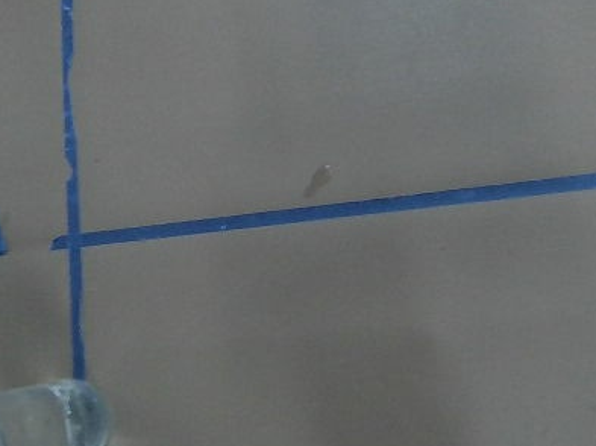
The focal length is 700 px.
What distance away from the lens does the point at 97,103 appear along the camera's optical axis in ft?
1.715

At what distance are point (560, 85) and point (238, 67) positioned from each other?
22.1 centimetres

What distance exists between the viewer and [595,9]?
0.450 metres

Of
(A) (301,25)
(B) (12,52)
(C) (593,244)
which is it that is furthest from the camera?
(B) (12,52)

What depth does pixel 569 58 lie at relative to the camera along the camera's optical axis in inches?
17.74

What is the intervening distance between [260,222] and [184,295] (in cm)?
7.4

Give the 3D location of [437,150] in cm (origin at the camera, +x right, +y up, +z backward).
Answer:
(9.3, 4.8, -46.4)

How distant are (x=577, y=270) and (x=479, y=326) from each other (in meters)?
0.070

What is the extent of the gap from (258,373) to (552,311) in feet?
0.641

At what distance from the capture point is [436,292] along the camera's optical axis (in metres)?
0.456

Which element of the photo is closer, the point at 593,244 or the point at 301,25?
the point at 593,244

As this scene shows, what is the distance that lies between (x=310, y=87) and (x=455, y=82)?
100 mm

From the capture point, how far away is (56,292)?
516mm

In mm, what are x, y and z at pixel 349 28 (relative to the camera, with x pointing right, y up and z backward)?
(36, 137, -485)

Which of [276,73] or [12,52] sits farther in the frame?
[12,52]

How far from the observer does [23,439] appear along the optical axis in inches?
16.16

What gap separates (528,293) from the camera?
0.444 m

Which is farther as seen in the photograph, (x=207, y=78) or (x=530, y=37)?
(x=207, y=78)

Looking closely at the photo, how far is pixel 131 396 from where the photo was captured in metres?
0.496

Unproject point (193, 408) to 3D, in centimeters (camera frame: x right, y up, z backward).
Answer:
(-7.1, -12.6, -48.5)

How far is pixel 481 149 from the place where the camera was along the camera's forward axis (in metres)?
0.458

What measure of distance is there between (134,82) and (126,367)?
20.6 centimetres

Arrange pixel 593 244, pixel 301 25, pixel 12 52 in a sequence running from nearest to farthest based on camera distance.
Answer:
pixel 593 244 < pixel 301 25 < pixel 12 52
